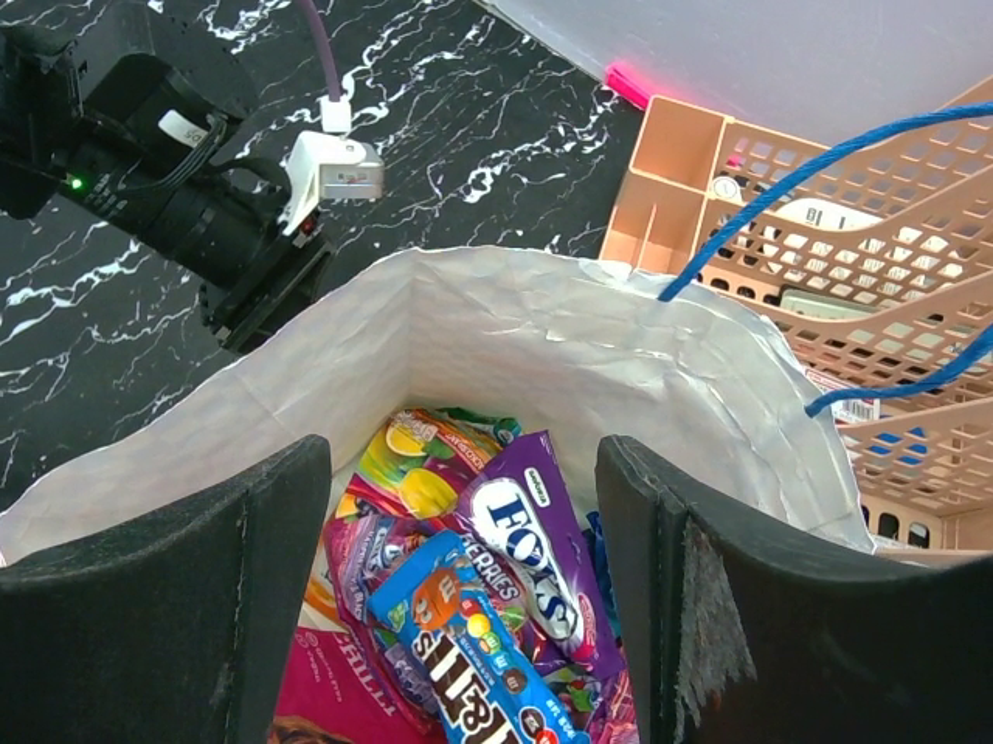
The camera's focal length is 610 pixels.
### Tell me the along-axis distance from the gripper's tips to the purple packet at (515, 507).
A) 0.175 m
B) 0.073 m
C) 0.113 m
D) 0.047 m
B

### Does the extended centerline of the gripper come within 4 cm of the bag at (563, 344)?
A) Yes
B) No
B

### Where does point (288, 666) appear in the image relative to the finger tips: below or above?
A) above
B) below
B

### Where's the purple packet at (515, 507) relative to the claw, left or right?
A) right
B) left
A

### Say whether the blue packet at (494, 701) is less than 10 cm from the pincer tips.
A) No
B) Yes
A

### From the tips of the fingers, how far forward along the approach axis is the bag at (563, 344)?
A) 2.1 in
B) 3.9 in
B

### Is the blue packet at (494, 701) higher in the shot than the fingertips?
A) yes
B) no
B

